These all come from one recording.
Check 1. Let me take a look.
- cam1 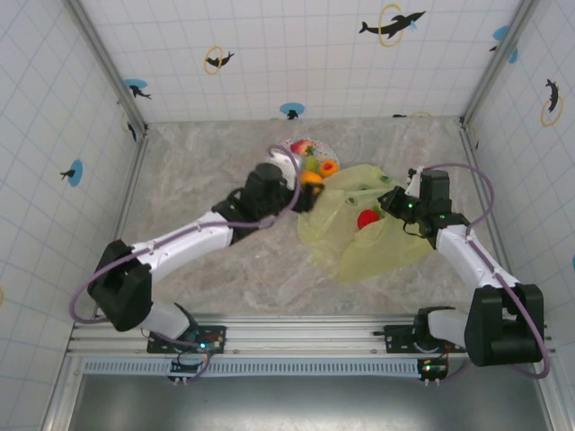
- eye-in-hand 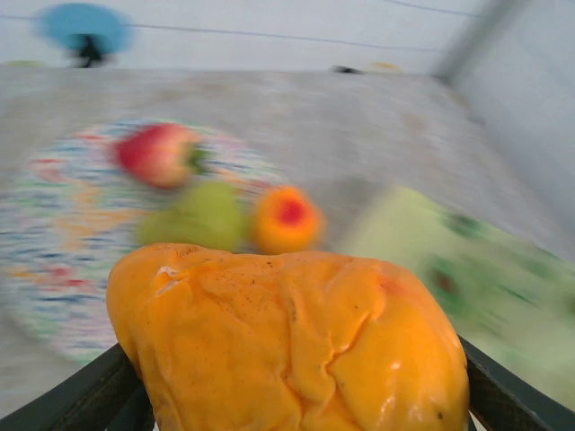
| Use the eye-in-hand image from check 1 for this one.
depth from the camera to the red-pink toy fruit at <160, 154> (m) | 0.295 |
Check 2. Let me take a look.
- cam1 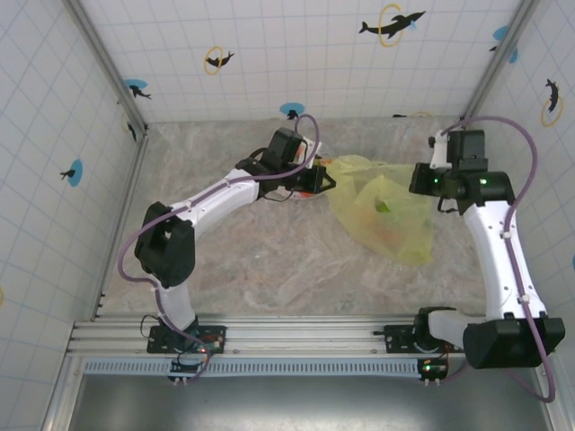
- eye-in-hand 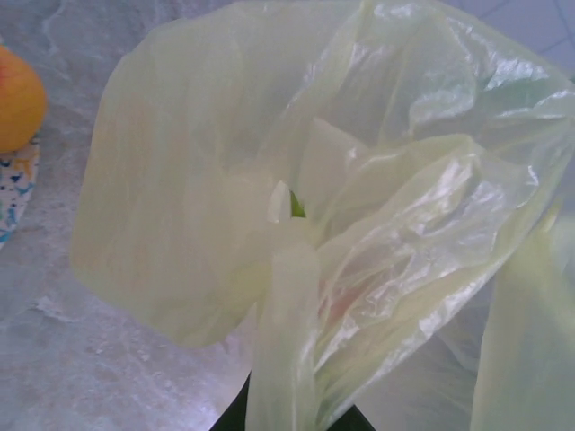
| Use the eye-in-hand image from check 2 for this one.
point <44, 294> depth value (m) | 0.211 |
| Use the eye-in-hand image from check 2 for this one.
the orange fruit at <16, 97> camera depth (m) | 0.174 |
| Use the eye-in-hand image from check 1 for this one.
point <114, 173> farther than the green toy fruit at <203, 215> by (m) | 0.062 |
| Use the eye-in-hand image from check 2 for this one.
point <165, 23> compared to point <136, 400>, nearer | point <136, 400> |
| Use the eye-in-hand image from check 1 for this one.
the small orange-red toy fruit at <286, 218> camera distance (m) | 0.291 |
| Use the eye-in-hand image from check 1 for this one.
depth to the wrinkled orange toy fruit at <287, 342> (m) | 0.059 |
